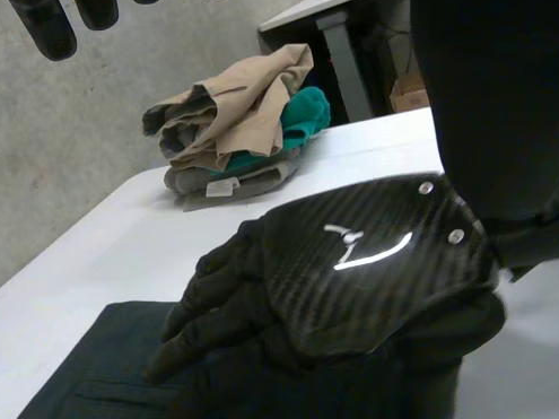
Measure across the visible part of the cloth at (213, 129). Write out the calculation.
Actual span: about 22.5 cm
Edges: (164, 155), (300, 85)
Span in the image = sqrt((300 - 164)^2 + (155 - 85)^2) = 153 px
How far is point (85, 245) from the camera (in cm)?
71.0
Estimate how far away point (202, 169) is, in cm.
66.4
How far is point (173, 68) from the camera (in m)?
1.218
